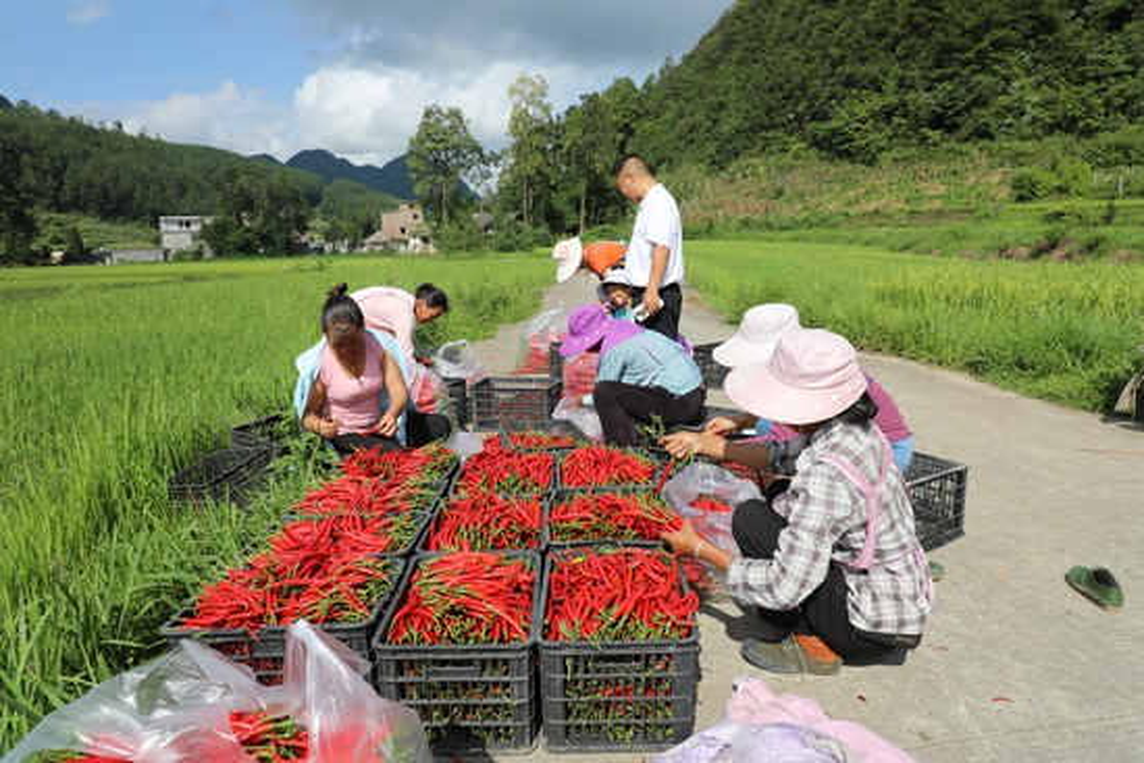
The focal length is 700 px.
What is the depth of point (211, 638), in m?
2.393
